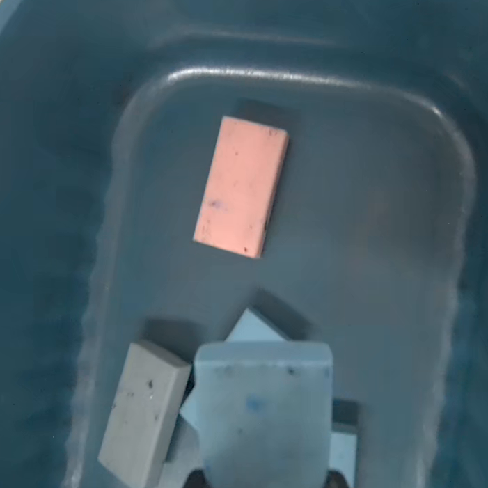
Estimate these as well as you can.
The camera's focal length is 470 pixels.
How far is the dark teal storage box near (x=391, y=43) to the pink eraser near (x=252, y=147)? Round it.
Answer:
6 centimeters
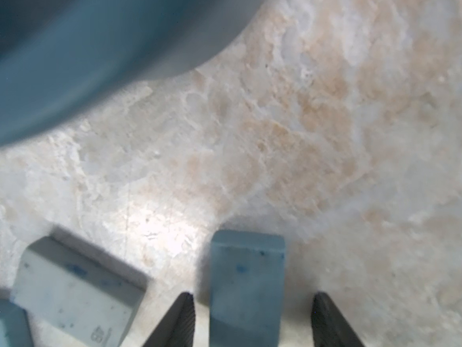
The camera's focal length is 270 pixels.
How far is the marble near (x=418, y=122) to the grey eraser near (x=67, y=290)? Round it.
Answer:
13 centimeters
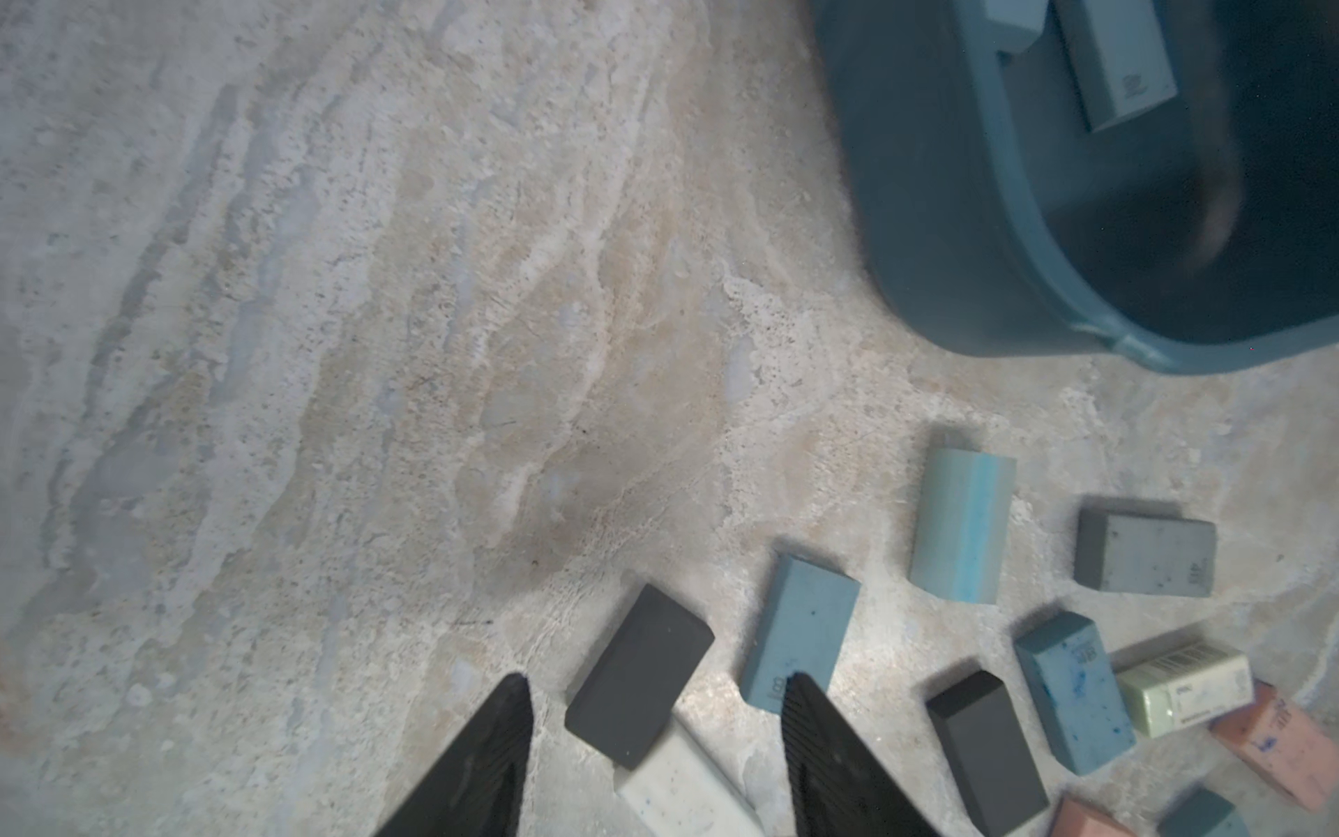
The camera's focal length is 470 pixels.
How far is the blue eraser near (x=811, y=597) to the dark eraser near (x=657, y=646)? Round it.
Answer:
5 centimeters
